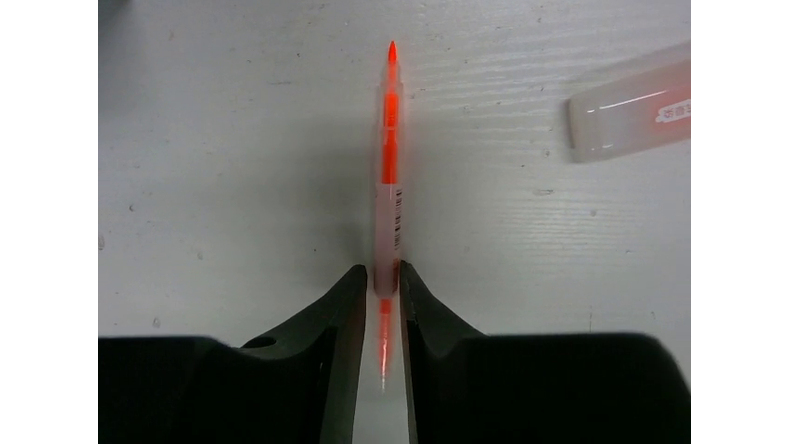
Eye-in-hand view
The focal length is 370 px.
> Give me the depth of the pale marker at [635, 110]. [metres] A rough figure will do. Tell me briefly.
Roughly 0.12 m from the viewpoint.
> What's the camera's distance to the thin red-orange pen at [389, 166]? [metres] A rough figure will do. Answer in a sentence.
That's 0.13 m.
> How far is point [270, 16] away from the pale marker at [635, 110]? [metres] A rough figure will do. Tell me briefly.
Roughly 0.12 m.
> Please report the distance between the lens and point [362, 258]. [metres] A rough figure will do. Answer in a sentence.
The camera is 0.15 m from point [362, 258].
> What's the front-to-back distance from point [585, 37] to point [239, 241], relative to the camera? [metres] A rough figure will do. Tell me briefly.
Roughly 0.04 m.
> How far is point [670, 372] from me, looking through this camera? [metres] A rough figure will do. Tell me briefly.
0.03 m, roughly.
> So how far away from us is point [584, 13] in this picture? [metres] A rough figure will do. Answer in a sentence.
It's 0.11 m away.
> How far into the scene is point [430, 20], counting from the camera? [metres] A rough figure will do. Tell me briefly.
Roughly 0.11 m from the viewpoint.
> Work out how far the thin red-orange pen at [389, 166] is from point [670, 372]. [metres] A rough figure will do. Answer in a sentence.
The distance is about 0.11 m.
